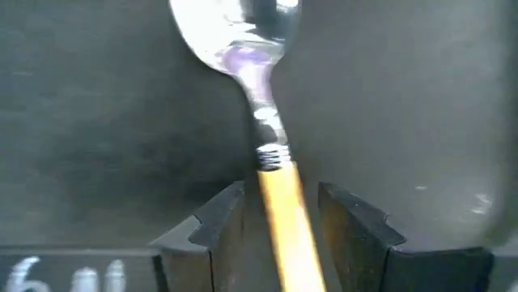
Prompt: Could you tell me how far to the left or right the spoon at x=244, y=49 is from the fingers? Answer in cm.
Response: 1.6 cm left

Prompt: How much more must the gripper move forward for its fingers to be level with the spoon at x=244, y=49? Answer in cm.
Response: 0.8 cm

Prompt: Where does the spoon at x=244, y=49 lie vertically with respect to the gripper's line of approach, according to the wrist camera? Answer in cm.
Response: 5.7 cm up

